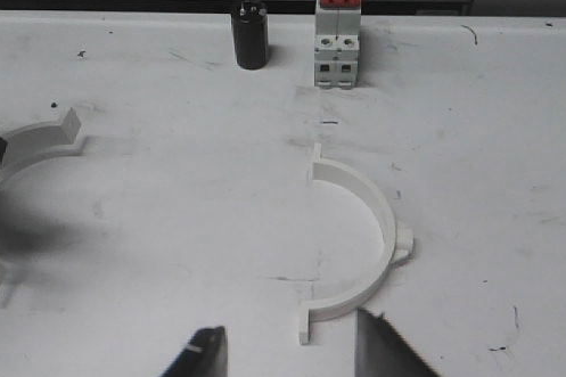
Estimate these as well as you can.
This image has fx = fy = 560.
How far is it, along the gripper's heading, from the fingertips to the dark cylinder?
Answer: 38.7 cm.
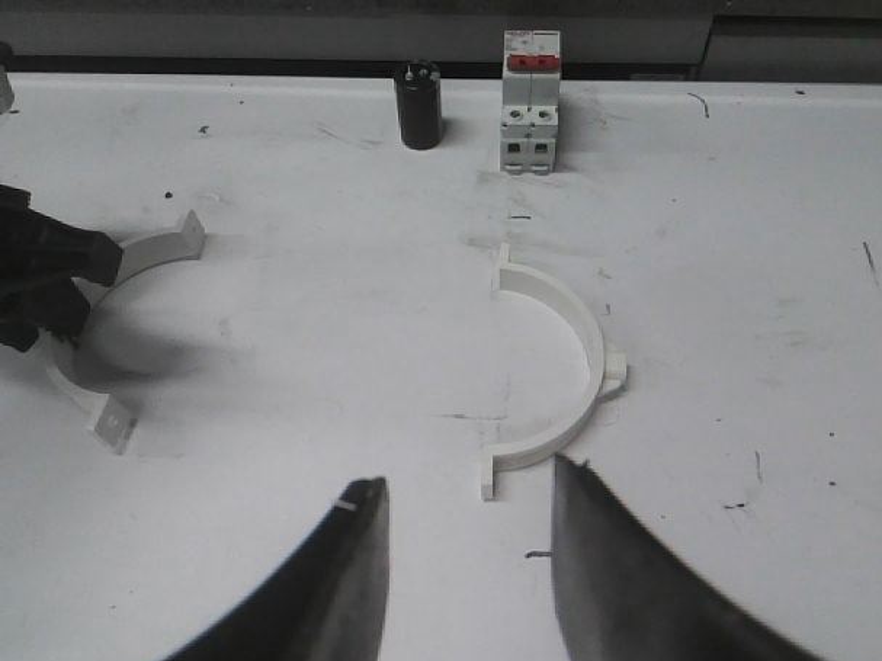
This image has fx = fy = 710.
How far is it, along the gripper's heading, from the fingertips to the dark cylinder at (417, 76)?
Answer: 38.6 cm.
